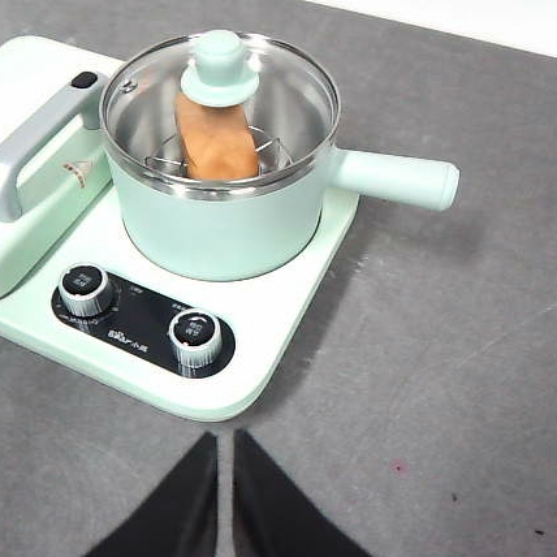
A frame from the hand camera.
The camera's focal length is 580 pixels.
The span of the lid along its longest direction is 6.0 inches.
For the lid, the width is 4.2 inches.
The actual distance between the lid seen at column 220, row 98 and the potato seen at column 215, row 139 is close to 1.1 inches.
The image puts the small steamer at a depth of 14.2 inches.
